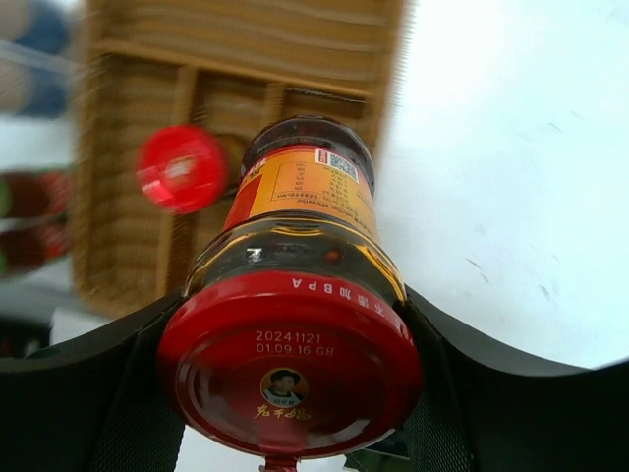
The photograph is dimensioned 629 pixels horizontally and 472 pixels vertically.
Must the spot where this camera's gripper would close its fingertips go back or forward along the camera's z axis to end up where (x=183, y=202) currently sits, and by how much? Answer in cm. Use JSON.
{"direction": "forward", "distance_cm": 14.7}

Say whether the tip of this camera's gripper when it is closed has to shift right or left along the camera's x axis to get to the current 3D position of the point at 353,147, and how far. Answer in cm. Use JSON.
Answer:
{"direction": "right", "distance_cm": 2.4}

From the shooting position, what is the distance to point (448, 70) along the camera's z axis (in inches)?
15.22

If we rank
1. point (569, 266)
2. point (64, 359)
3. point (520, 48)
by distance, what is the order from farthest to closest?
point (569, 266)
point (520, 48)
point (64, 359)

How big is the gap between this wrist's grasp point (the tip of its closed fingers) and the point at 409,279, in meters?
0.314

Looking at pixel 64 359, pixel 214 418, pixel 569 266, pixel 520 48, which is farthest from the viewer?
pixel 569 266

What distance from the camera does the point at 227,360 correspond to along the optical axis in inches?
3.29

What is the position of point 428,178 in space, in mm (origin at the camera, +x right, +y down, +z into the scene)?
(123, -68, 413)

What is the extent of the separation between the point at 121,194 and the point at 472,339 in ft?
1.460

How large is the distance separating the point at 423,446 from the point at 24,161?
0.536 meters

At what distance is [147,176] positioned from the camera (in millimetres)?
295

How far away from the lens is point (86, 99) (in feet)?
1.212

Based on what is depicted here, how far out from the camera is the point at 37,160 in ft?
1.474

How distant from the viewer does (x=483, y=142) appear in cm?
39.9

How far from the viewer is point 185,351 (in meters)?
0.083

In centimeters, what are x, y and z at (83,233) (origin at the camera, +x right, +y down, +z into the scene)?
(-24.5, -0.9, 40.4)

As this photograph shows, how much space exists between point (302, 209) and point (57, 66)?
0.415 metres

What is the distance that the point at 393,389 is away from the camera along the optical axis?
88mm

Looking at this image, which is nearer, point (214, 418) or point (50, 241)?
point (214, 418)

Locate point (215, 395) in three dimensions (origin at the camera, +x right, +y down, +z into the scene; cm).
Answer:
(-2.3, 3.6, 9.0)

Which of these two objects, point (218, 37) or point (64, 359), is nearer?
point (64, 359)

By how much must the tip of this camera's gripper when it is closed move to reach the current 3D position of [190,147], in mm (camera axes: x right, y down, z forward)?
(-87, -87, 138)

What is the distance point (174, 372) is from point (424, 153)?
37.4 cm

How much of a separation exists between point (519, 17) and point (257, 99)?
0.271 m

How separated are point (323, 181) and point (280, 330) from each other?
6.4 centimetres

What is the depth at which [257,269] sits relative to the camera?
82 millimetres
